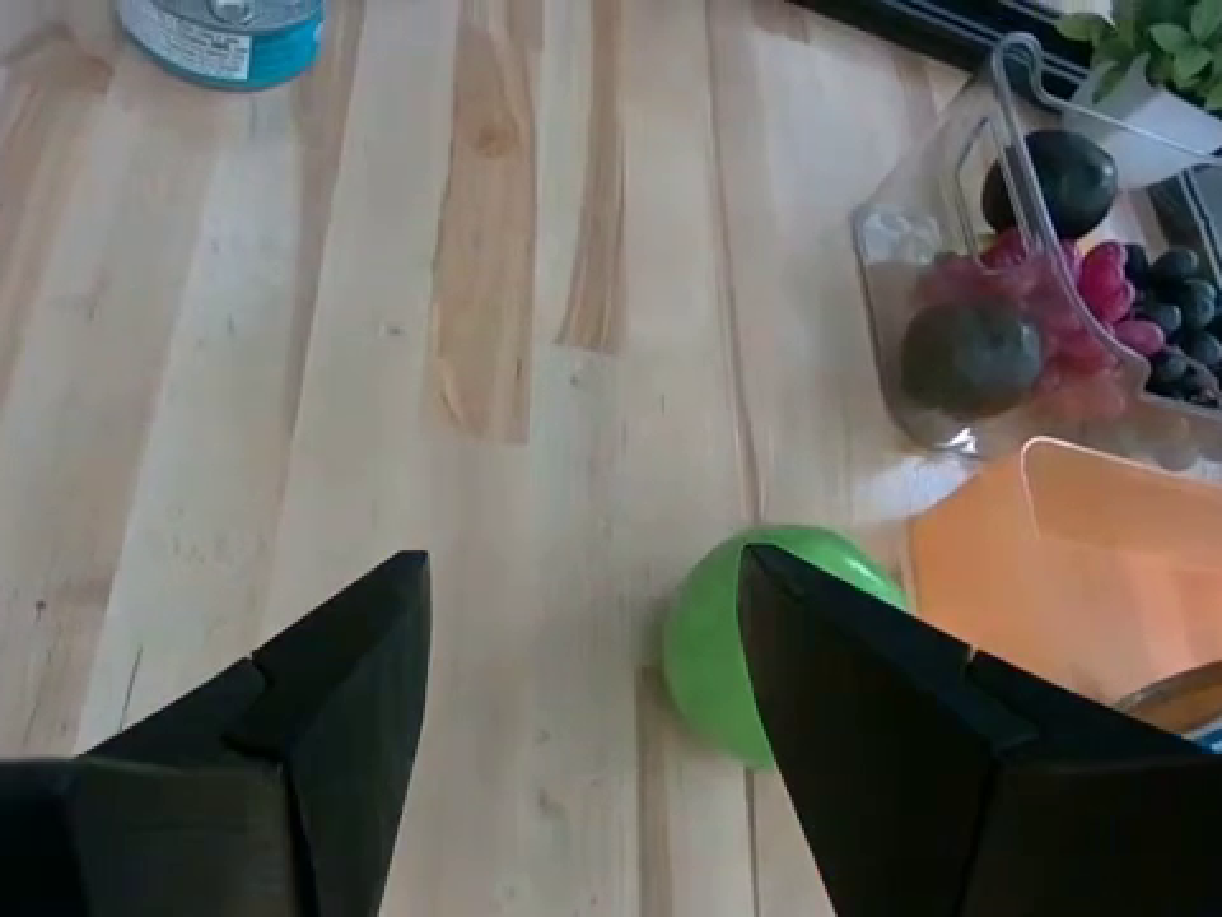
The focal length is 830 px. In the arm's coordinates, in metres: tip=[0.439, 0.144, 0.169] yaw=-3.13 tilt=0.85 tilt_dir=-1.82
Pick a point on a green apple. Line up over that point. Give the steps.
Green apple: at (709, 676)
Going straight down, the gripper lands at: (401, 744)
Gap right in the picture ≈ 0.088 m
Gap up in the picture ≈ 0.019 m
Picture right, in the arm's axes = (cos(yaw), sin(yaw)) = (cos(-3.13), sin(-3.13)) = (-1.000, -0.012)
Picture up, in the arm's axes = (-sin(yaw), cos(yaw)) = (0.012, -1.000)
Move = gap right × picture right + gap up × picture up = 0.088 × (-1.000, -0.012) + 0.019 × (0.012, -1.000) = (-0.088, -0.020) m
Target = tip + move = (0.439, 0.144) + (-0.088, -0.020) = (0.351, 0.124) m
Length of the move = √((-0.088)² + (-0.020)²) = 0.090 m
Lined up to begin with (within 0.02 m)? 0.090 ≥ 0.02, so no
